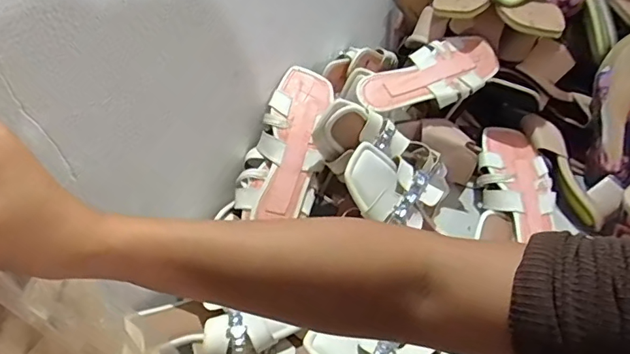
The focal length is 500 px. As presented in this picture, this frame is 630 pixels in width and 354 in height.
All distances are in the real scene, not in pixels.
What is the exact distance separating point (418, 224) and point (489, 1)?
1.083 feet

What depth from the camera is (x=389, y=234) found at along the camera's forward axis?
307 millimetres

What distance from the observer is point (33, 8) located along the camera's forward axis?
0.383 metres

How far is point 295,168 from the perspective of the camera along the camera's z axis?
0.635 meters

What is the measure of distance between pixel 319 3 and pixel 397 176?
1.516 feet

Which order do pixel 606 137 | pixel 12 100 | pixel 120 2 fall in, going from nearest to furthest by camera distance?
pixel 12 100, pixel 120 2, pixel 606 137

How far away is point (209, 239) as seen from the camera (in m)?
0.281

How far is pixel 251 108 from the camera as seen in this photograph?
64.9 cm

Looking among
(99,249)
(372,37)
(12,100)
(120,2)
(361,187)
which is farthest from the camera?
(372,37)

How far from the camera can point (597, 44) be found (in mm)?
776

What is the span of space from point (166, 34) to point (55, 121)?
135mm

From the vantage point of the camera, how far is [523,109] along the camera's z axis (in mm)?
766

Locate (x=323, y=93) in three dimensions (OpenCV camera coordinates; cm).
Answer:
(1.1, -11.2, 66.9)

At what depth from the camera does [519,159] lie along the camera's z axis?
71.3cm

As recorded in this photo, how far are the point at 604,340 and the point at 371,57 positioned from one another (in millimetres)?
558

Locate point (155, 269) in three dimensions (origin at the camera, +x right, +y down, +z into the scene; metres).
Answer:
(-0.086, 0.050, 0.269)

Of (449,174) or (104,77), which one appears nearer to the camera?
(104,77)

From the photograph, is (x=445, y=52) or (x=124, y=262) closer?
(x=124, y=262)

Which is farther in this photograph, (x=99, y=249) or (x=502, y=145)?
(x=502, y=145)

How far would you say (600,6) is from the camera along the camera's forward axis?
30.39 inches

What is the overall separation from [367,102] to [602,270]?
440 millimetres

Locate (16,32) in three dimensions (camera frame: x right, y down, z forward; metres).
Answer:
(-0.227, -0.110, 0.379)

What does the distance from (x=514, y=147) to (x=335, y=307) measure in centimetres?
53.0
